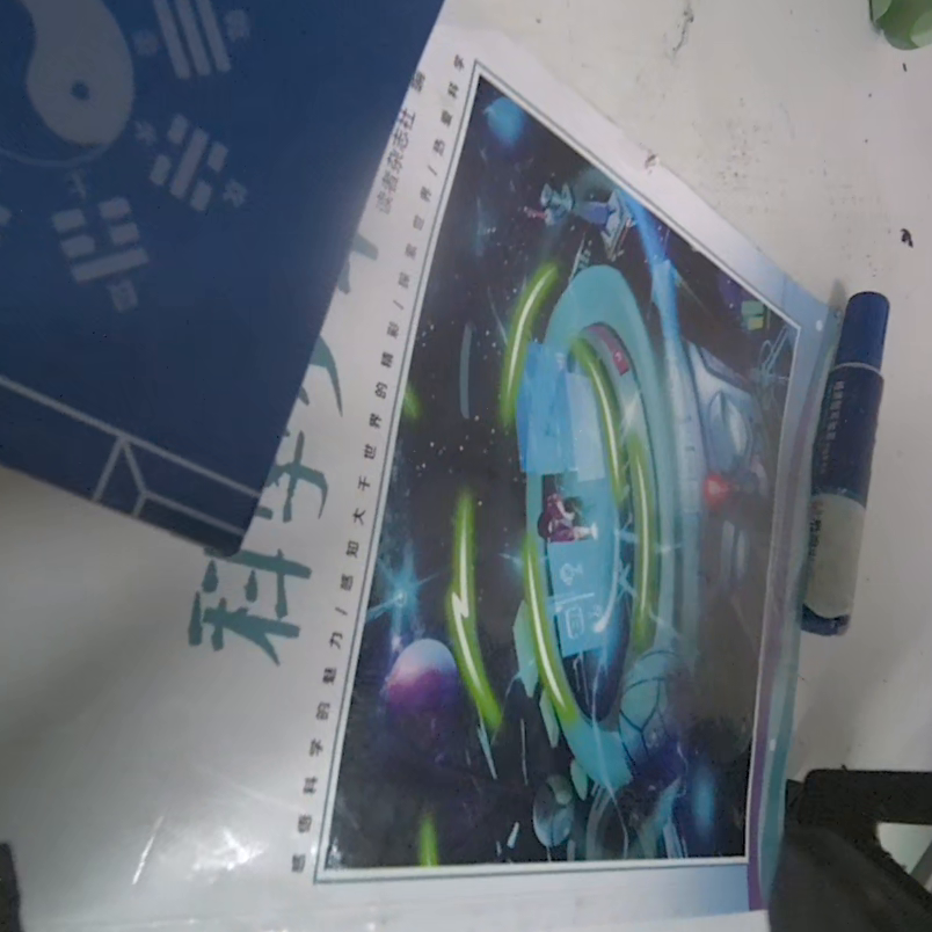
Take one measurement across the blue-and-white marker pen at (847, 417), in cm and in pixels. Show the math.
True size ≈ 12.9 cm
Edge pixels: (820, 634), (864, 291)
Apparent size = √((864 - 820)² + (634 - 291)²) = 346 px
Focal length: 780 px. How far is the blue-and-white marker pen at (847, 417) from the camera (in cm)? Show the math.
Depth = focal length × true size / apparent size = 780 × 12.9 / 346 = 29.1 cm
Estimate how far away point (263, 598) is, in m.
0.15
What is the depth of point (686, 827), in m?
0.22
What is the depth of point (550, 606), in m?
0.19
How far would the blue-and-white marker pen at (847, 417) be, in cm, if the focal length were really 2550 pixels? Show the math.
Depth = focal length × true size / apparent size = 2550 × 12.9 / 346 = 95.1 cm
